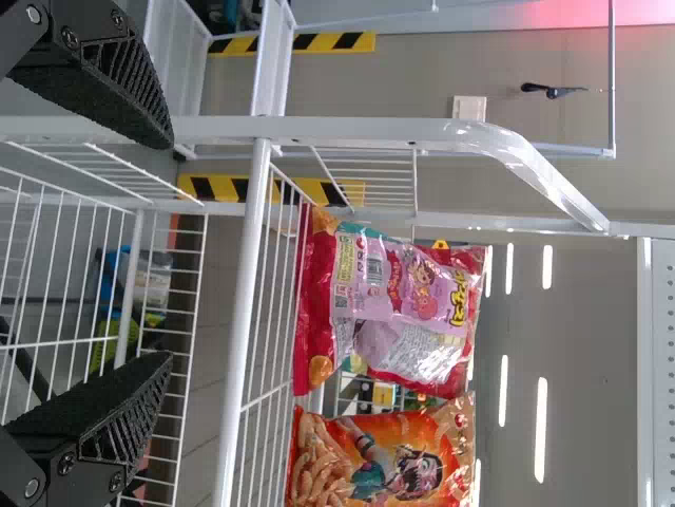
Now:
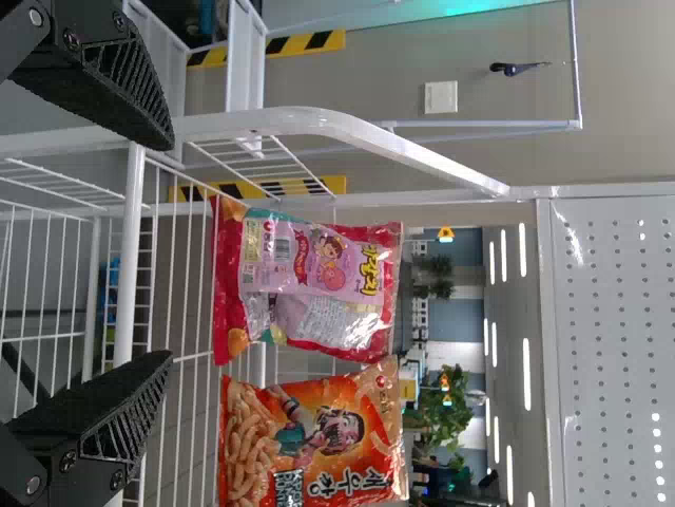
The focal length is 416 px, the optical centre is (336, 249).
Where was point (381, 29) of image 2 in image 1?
[413, 36]
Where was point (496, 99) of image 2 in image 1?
[522, 120]
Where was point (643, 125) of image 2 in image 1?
[673, 162]
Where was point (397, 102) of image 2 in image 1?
[421, 112]
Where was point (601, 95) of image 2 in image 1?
[632, 127]
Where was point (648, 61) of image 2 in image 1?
out of view
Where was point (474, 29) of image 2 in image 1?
[508, 45]
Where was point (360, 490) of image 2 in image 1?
out of view
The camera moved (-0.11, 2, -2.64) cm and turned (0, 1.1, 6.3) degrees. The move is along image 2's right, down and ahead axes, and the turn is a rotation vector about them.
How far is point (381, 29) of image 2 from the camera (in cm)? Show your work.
Match in image 1: (413, 36)
Lens distortion: small
Corrected for the turn = (413, 36) rotated by (0, -1.1, -6.3) degrees = (381, 30)
Disparity in y = 30 - 29 = 1 px, too small to triangulate
Depth ~ 164.4 cm
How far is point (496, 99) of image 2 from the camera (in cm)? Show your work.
Match in image 1: (522, 120)
Lens distortion: small
Corrected for the turn = (522, 120) rotated by (0, -1.1, -6.3) degrees = (497, 102)
Disparity in y = 102 - 99 = 3 px, too small to triangulate
Depth ~ 149.0 cm
